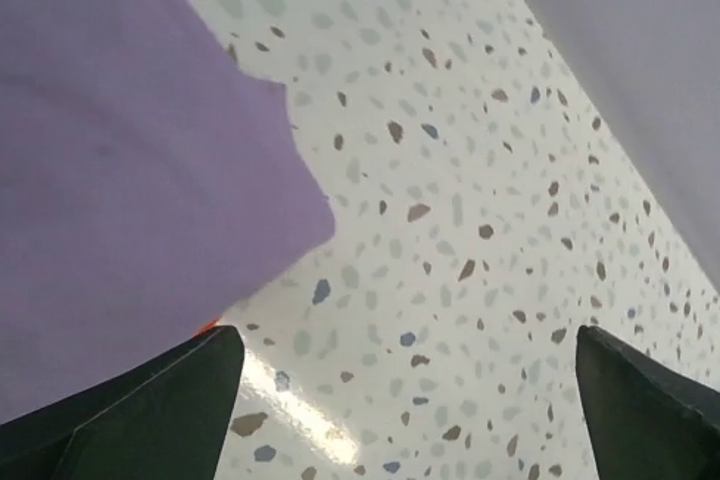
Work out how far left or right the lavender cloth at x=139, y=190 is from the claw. Estimate: 141 mm left.
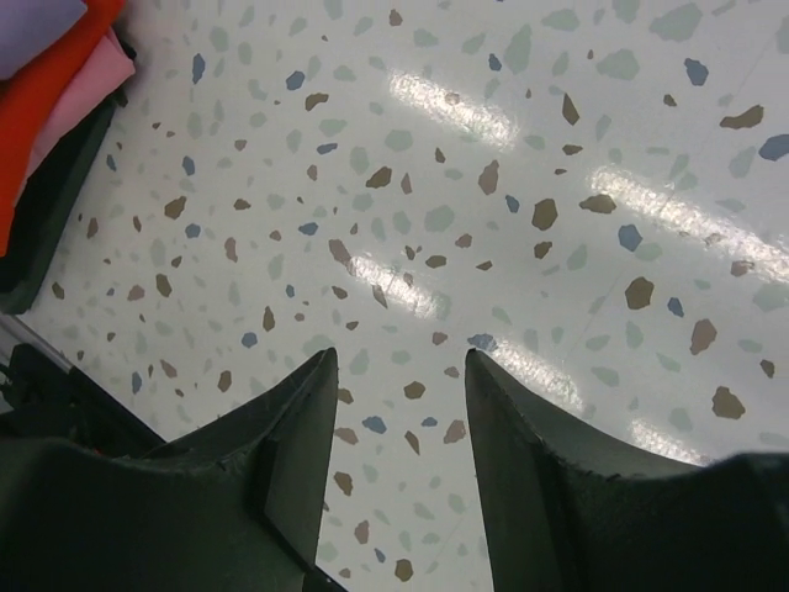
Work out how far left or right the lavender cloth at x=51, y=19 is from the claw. Estimate: 235 mm left.
